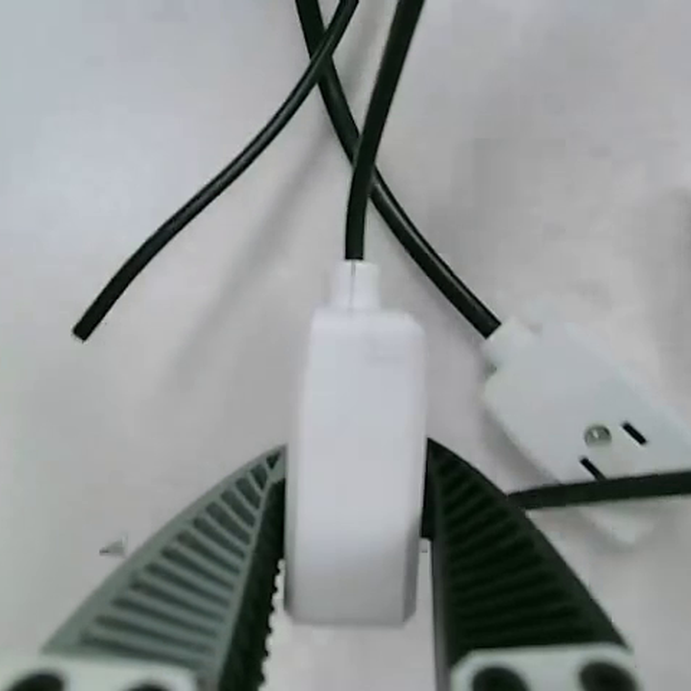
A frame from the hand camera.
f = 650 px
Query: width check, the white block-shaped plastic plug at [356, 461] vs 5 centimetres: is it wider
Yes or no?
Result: No
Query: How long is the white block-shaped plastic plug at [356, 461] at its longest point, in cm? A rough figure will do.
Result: 6 centimetres
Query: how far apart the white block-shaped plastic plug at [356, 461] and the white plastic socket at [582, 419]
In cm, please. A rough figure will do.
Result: 5 centimetres
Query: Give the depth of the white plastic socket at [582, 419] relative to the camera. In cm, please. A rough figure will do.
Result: 12 centimetres
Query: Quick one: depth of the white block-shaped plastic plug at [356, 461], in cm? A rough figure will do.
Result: 10 centimetres
